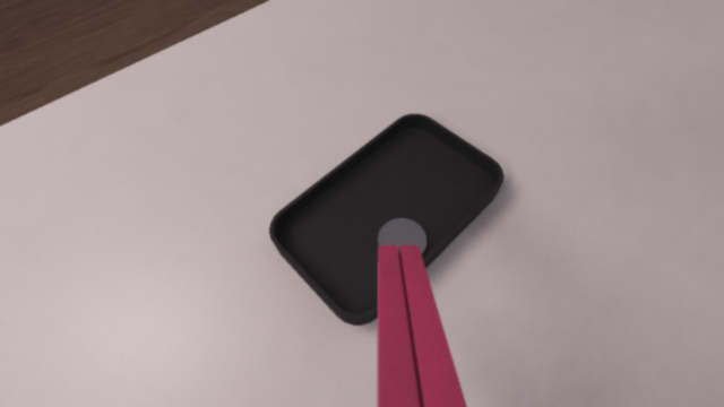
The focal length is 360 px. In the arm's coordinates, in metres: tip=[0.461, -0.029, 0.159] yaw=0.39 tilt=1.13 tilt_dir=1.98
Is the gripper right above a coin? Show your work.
Coin: at (403, 234)
Going straight down, the gripper lands at: (391, 311)
Offset right in the image ≈ 0.007 m
Offset up in the image ≈ 0.035 m
Image right, in the arm's axes = (cos(yaw), sin(yaw)) = (cos(0.39), sin(0.39)) = (0.925, 0.380)
Image up, in the arm's axes = (-sin(yaw), cos(yaw)) = (-0.380, 0.925)
Move = offset right · image right + offset up · image up = 0.007 · (0.925, 0.380) + 0.035 · (-0.380, 0.925) = (-0.007, 0.035) m
New position = tip + move = (0.461, -0.029) + (-0.007, 0.035) = (0.454, 0.006) m
Distance to move = √((-0.007)² + 0.035²) = 0.036 m
Lined up (within 0.02 m)? 0.036 ≥ 0.02, so no
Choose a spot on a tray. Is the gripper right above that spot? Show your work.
Tray: at (377, 195)
Going straight down, the gripper lands at: (391, 311)
Offset right in the image ≈ -0.005 m
Offset up in the image ≈ 0.059 m
Image right, in the arm's axes = (cos(yaw), sin(yaw)) = (cos(0.39), sin(0.39)) = (0.925, 0.380)
Image up, in the arm's axes = (-sin(yaw), cos(yaw)) = (-0.380, 0.925)
Move = offset right · image right + offset up · image up = -0.005 · (0.925, 0.380) + 0.059 · (-0.380, 0.925) = (-0.027, 0.053) m
New position = tip + move = (0.461, -0.029) + (-0.027, 0.053) = (0.434, 0.024) m
Distance to move = √((-0.027)² + 0.053²) = 0.059 m
Lined up (within 0.02 m)? 0.059 ≥ 0.02, so no
